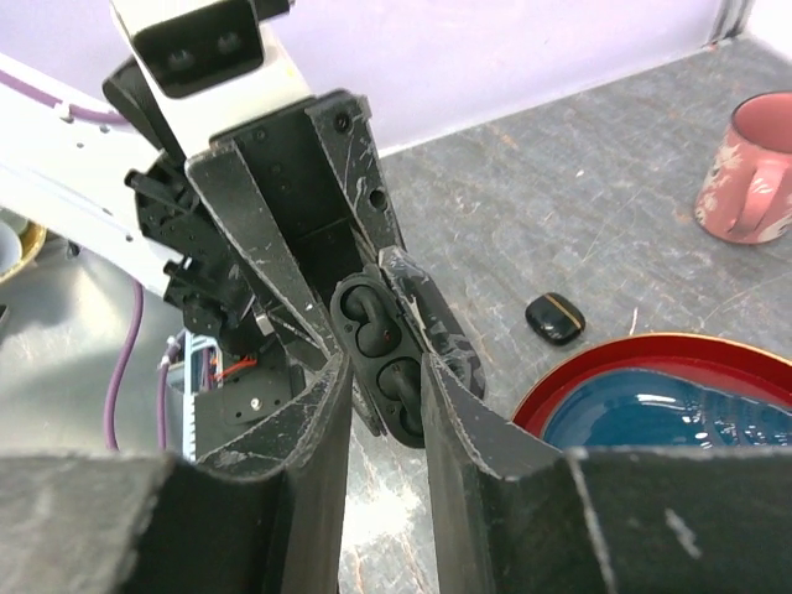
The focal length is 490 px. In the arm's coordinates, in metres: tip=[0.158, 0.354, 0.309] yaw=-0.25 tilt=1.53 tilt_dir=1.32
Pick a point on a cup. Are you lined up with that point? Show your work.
Cup: pixel (744, 204)
Going straight down, the gripper lands at: (400, 400)
Gap right in the image ≈ 0.270 m
Gap up in the image ≈ 0.230 m
Image right, in the arm's axes = (cos(yaw), sin(yaw)) = (cos(-0.25), sin(-0.25)) = (0.969, -0.247)
Image up, in the arm's axes = (-sin(yaw), cos(yaw)) = (0.247, 0.969)
Move = gap right × image right + gap up × image up = 0.270 × (0.969, -0.247) + 0.230 × (0.247, 0.969) = (0.318, 0.156) m
Goal = tip + move = (0.158, 0.354) + (0.318, 0.156) = (0.476, 0.510) m
Length of the move = √(0.318² + 0.156²) = 0.354 m
Lined up (within 0.02 m)? 0.354 ≥ 0.02, so no
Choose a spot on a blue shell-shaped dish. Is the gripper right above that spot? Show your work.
Blue shell-shaped dish: pixel (625, 407)
Going straight down, the gripper lands at: (400, 400)
Gap right in the image ≈ 0.145 m
Gap up in the image ≈ 0.090 m
Image right, in the arm's axes = (cos(yaw), sin(yaw)) = (cos(-0.25), sin(-0.25)) = (0.969, -0.247)
Image up, in the arm's axes = (-sin(yaw), cos(yaw)) = (0.247, 0.969)
Move = gap right × image right + gap up × image up = 0.145 × (0.969, -0.247) + 0.090 × (0.247, 0.969) = (0.163, 0.051) m
Goal = tip + move = (0.158, 0.354) + (0.163, 0.051) = (0.321, 0.405) m
Length of the move = √(0.163² + 0.051²) = 0.171 m
Lined up (within 0.02 m)? 0.171 ≥ 0.02, so no
